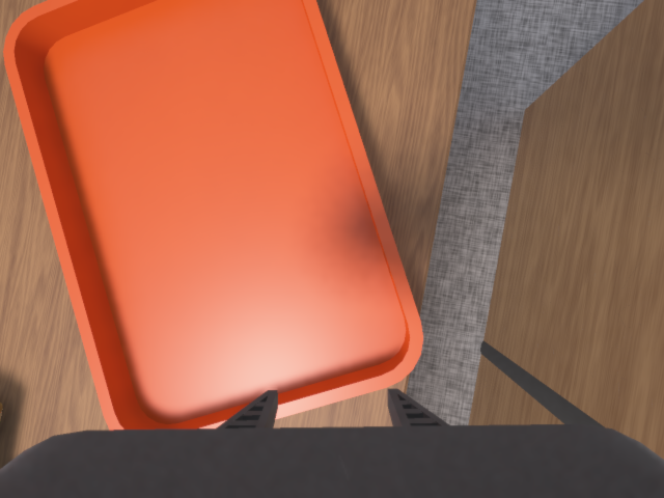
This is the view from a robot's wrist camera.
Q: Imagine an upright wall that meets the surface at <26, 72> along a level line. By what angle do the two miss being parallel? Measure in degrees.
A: ~0°
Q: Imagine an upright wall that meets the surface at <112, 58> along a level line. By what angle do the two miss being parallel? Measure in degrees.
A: ~90°
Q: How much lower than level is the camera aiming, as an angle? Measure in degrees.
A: ~85°
